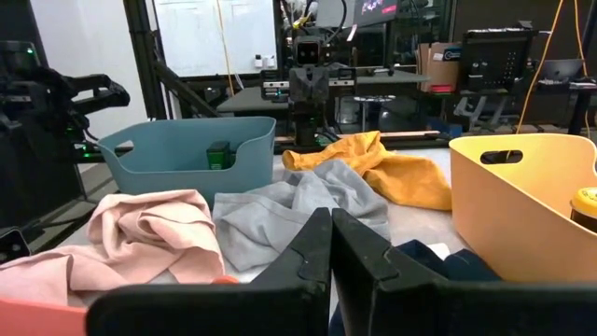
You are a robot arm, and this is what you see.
Query: From this vantage point, how far off is the point at 548,277 in cm? A rough figure will do. Tell me briefly.
Result: Looks like 24 centimetres.
Query: depth check: the point at 276,173 vs the point at 105,205, which is farther
Tell me briefly.
Result: Probably the point at 276,173.
Query: please estimate depth for the point at 503,62
Give it in cm. A rough figure will do. Tell me briefly.
Result: Roughly 226 centimetres from the viewpoint.
Query: between the point at 106,35 and the point at 575,77 which is further from camera
Tell me briefly.
Result: My answer is the point at 106,35.
Query: From where this photo was taken, how far away is the point at 391,205 in cm? A rough figure will do. Tell me briefly.
Result: About 49 centimetres from the camera.
